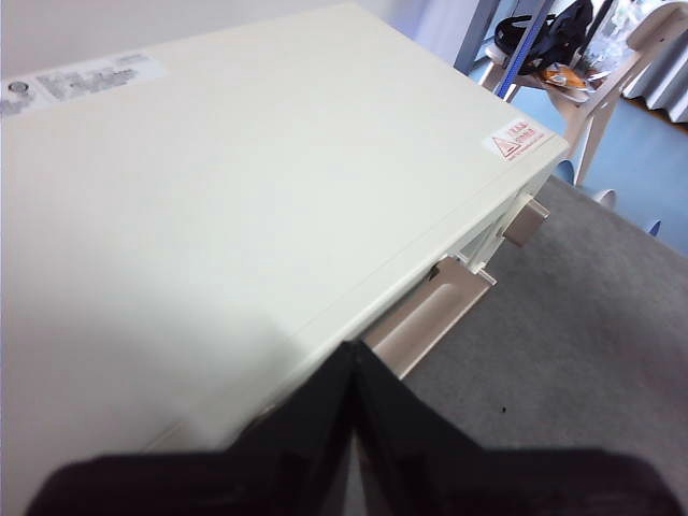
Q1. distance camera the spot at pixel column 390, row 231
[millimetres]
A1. About 231 mm.

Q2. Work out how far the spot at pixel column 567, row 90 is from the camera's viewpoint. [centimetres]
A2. About 151.1 cm.

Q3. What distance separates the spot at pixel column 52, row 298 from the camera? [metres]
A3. About 0.171 m.

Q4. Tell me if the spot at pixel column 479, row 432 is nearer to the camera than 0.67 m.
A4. Yes.

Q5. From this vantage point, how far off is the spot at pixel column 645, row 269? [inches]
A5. About 23.0 in.

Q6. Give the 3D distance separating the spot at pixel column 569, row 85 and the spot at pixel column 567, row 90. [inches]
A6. About 0.7 in.

